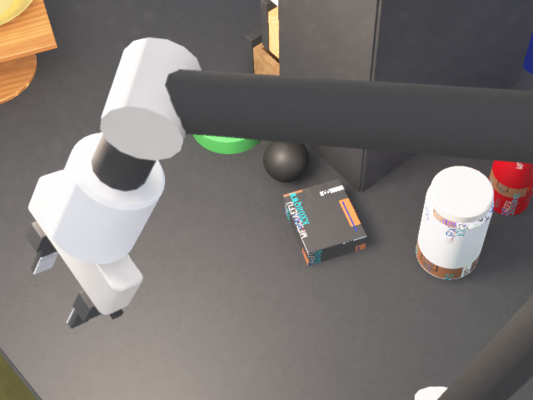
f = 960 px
Question: Quick check: how far is the box @ (x=324, y=222) from pixel (x=408, y=280) in mm?
Answer: 118

Question: How do pixel (x=34, y=89) and the jar @ (x=455, y=222) compare, which is closer to the camera?
Answer: jar @ (x=455, y=222)

Question: How far is the ball @ (x=286, y=161) beyond pixel (x=166, y=123) as seen from the camera in mm?
Answer: 569

Question: Determine whether pixel (x=25, y=288) is located at a distance greater than 600 mm from the camera.
Answer: Yes.

Question: How far away from the viewer does the box @ (x=324, y=222) sit in mm?
Answer: 1122

